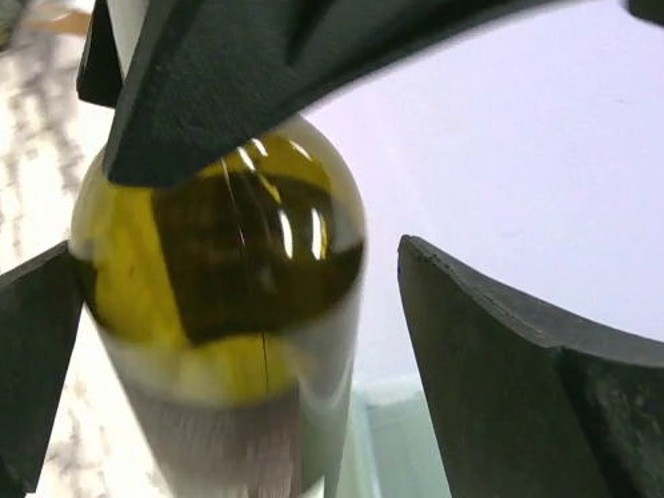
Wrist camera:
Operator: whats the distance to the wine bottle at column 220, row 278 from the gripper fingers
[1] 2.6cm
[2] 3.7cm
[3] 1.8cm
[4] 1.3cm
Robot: [2] 3.7cm
